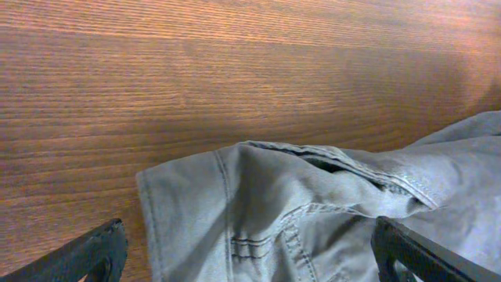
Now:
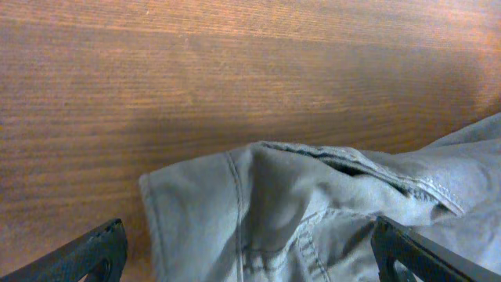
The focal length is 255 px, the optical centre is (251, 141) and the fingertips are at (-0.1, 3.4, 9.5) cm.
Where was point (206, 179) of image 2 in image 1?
[196, 175]
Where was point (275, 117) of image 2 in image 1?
[264, 118]
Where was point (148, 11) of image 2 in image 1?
[143, 18]
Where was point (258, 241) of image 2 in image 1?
[245, 233]
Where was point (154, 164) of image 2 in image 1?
[150, 161]
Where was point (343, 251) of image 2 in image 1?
[327, 243]
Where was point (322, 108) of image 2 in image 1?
[310, 109]
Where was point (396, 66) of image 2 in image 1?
[382, 69]
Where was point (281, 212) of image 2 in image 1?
[266, 206]
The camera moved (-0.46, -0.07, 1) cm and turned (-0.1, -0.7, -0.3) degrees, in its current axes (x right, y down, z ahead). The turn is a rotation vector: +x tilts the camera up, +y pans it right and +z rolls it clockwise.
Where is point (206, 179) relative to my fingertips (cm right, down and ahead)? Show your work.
Same point in image 1: (196, 175)
Lens distortion: small
With the camera's turn undone = (196, 175) rotated by (0.1, 0.7, 0.3) degrees = (199, 174)
Shift in x = 199 − 206 = -7 px, too small to triangulate
Depth by eye ≈ 13.0 cm
Right of the camera = (x − centre x) × depth ÷ focal length = (206 − 251) × 13.0 ÷ 255 = -2.3 cm
Down from the camera = (y − centre y) × depth ÷ focal length = (179 − 141) × 13.0 ÷ 255 = 1.9 cm
Offset = (right, down, depth) − fingertips = (-2.3, 1.9, 13.0) − (-0.1, 3.4, 9.5) = (-2.2, -1.5, 3.5) cm
Between the fingers? no
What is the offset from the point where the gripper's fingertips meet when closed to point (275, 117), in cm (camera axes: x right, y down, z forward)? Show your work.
Same point in image 1: (264, 118)
Lens distortion: small
With the camera's turn undone = (264, 118) rotated by (0.1, 0.7, 0.3) degrees = (267, 118)
Shift in x = 267 − 275 = -8 px, too small to triangulate
Depth by eye ≈ 18.2 cm
Right of the camera = (x − centre x) × depth ÷ focal length = (275 − 251) × 18.2 ÷ 255 = 1.7 cm
Down from the camera = (y − centre y) × depth ÷ focal length = (117 − 141) × 18.2 ÷ 255 = -1.7 cm
Offset = (right, down, depth) − fingertips = (1.7, -1.7, 18.2) − (-0.1, 3.4, 9.5) = (1.8, -5.1, 8.7) cm
Between the fingers? no
